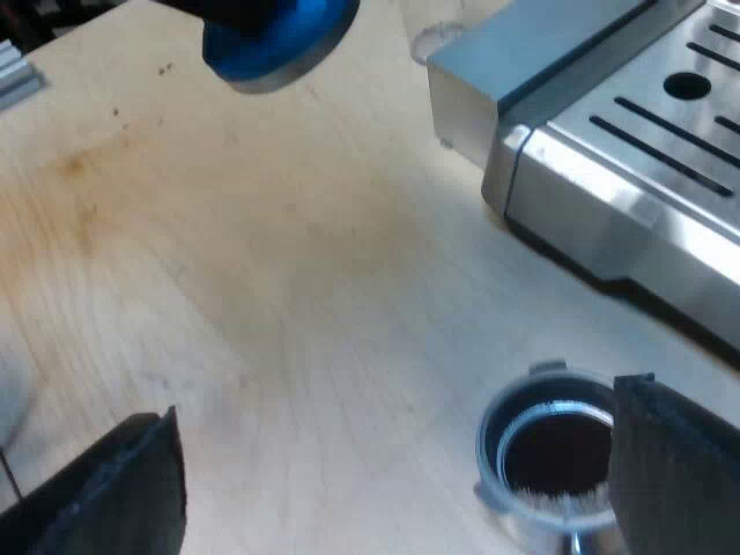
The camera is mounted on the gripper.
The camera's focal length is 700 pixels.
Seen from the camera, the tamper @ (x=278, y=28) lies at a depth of 19.0 centimeters.
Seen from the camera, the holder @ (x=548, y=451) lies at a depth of 25.5 centimeters.
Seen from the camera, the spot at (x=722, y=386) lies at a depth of 27.9 centimeters.
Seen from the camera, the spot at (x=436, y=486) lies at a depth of 27.4 centimeters.
